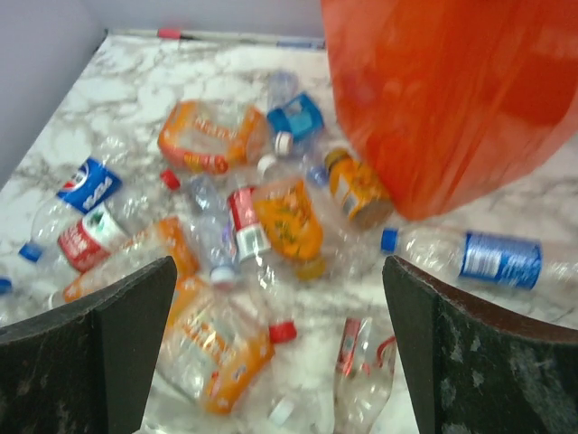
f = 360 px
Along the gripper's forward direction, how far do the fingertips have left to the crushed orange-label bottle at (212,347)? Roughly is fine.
around 6cm
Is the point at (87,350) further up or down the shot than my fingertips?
down
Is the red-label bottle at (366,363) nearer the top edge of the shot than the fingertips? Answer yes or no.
no
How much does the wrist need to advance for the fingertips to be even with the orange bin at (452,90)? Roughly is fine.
around 15cm
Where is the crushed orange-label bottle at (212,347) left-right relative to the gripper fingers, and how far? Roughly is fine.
left by 8cm
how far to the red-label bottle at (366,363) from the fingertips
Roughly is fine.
around 27cm
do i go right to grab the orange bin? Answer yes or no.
yes
